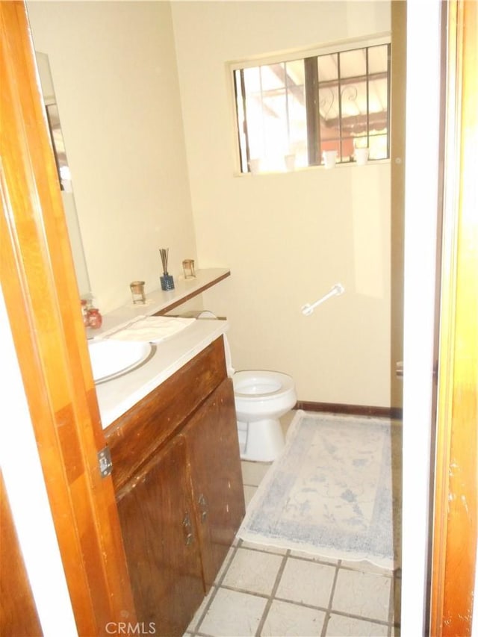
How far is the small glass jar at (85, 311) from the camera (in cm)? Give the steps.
Opposite edges: (83, 299), (86, 327)
Real size ≈ 11.1 cm
Apparent size = √((86 − 83)² + (327 − 299)²) = 28 px
Focal length ≈ 450 px
Depth = focal length × real size / apparent size = 450 × 11.1 / 28 = 178.4 cm
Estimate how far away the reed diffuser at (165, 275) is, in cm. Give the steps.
Opposite edges: (162, 248), (168, 291)
Real size ≈ 22.5 cm
Apparent size = √((168 − 162)² + (291 − 248)²) = 43 px
Depth = focal length × real size / apparent size = 450 × 22.5 / 43 = 235.5 cm
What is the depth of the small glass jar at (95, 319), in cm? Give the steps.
Opposite edges: (94, 308), (94, 329)
Real size ≈ 8.3 cm
Apparent size = 329 − 308 = 21 px
Depth = focal length × real size / apparent size = 450 × 8.3 / 21 = 177.9 cm
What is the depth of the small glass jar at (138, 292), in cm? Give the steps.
Opposite edges: (136, 281), (138, 304)
Real size ≈ 11.1 cm
Apparent size = √((138 − 136)² + (304 − 281)²) = 23 px
Depth = focal length × real size / apparent size = 450 × 11.1 / 23 = 217.2 cm
